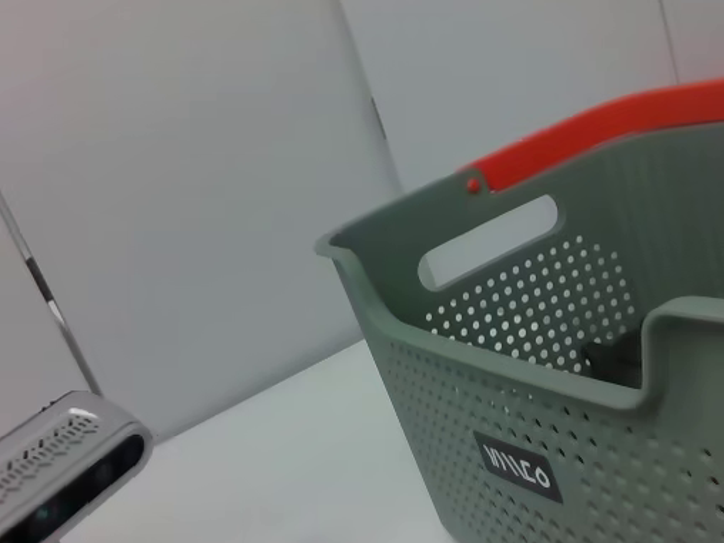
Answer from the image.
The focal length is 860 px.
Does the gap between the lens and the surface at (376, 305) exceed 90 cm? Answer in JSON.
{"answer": false}

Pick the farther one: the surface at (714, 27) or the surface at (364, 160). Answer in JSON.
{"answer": "surface at (364, 160)"}

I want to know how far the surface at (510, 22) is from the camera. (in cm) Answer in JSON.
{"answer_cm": 68.3}

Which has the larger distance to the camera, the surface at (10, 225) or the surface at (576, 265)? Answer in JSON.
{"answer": "surface at (10, 225)"}

